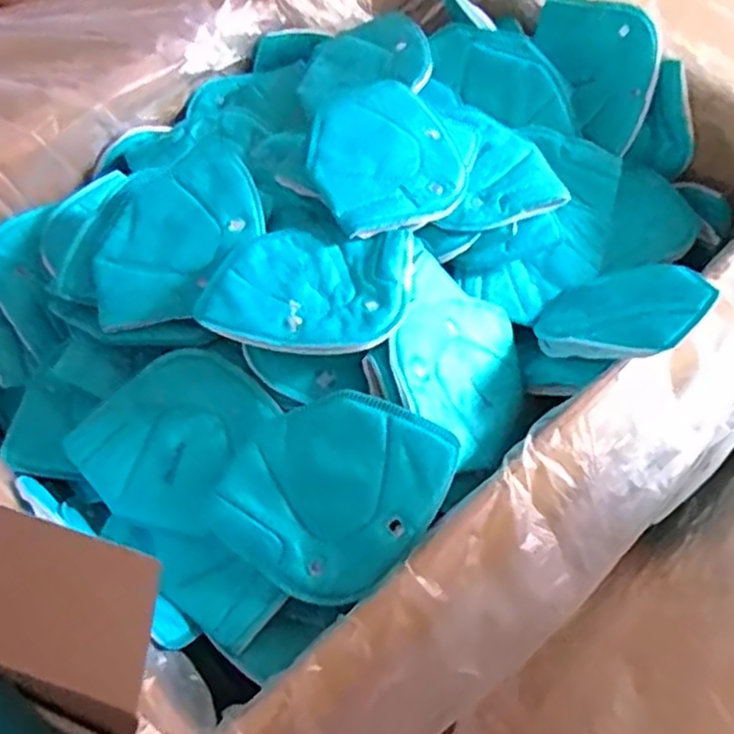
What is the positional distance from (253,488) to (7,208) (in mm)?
290

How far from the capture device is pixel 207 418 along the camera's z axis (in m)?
0.418

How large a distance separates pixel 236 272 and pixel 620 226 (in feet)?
0.971

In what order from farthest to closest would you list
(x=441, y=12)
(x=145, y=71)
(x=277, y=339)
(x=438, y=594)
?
(x=441, y=12) > (x=145, y=71) > (x=277, y=339) > (x=438, y=594)

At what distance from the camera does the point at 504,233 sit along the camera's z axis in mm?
509

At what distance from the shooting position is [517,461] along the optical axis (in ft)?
1.344

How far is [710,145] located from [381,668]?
1.508 feet

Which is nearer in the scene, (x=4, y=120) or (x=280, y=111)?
(x=4, y=120)

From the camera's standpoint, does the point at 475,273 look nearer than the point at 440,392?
No

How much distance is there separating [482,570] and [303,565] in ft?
0.310

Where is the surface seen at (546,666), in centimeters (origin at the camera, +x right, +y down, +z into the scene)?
(10.5, 17.6, 43.6)

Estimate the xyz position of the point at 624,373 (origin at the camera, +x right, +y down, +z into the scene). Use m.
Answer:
(0.151, 0.004, 0.439)

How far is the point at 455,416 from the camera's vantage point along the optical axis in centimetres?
43.3

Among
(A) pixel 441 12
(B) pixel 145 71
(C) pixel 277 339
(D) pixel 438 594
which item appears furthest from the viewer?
(A) pixel 441 12

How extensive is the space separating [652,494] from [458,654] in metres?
0.153

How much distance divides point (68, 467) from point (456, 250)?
0.284 m

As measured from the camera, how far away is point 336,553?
398 mm

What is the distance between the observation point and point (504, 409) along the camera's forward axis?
1.514 ft

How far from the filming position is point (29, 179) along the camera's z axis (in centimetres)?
53.3

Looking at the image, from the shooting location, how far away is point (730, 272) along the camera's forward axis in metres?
0.478

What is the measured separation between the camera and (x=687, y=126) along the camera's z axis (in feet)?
1.884

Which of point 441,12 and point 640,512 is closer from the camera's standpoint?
point 640,512

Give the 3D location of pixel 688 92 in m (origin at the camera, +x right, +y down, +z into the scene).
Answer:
(0.245, -0.208, 0.566)
